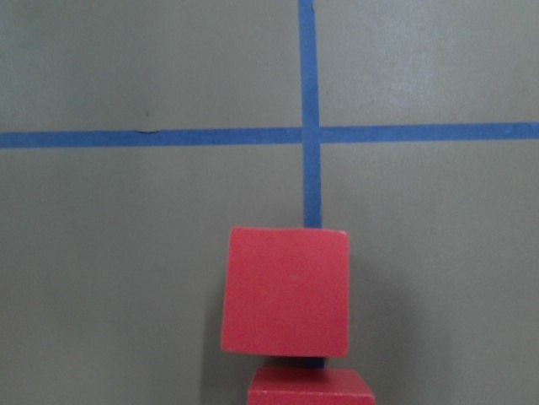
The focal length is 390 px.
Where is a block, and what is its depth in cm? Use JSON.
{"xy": [287, 276], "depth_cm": 16.0}
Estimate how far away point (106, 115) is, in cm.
23.5
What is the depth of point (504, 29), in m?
0.23
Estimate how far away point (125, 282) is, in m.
0.21
